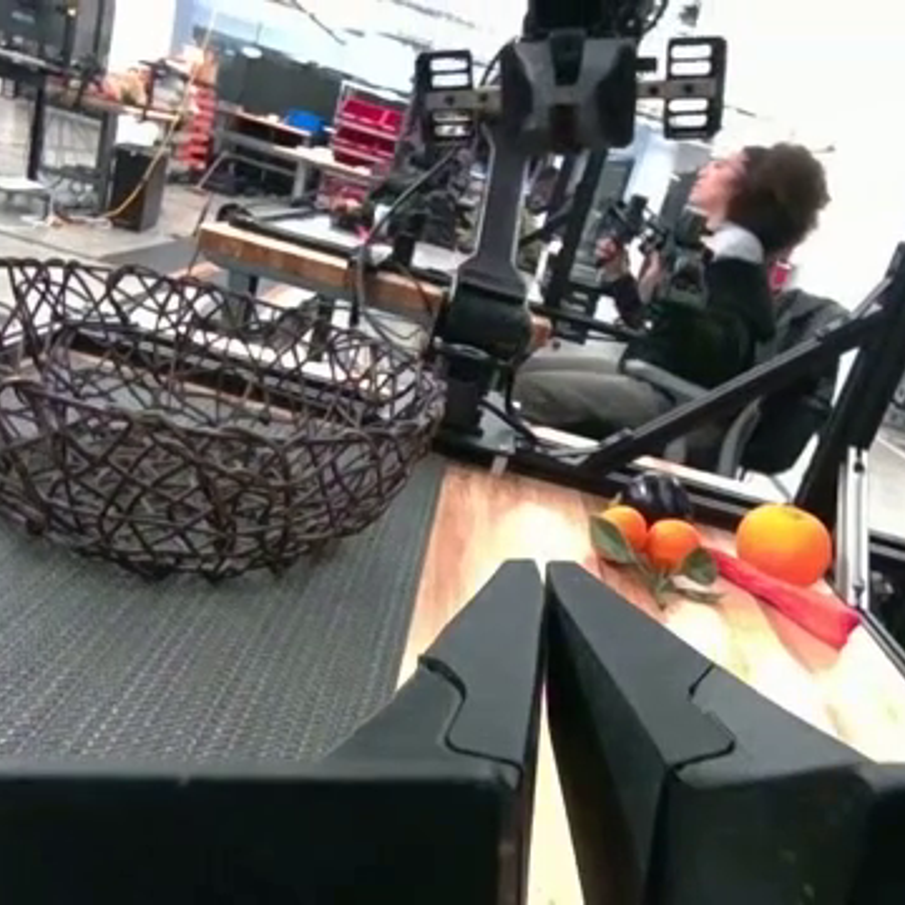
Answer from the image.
In a horizontally flipped print of this photo, which half, right or left, should you tell a friend to check for the basket at 192,453? Right
If this photo were printed as a transparency, would the basket at 192,453 appear on the left or right when viewed face-down? Right
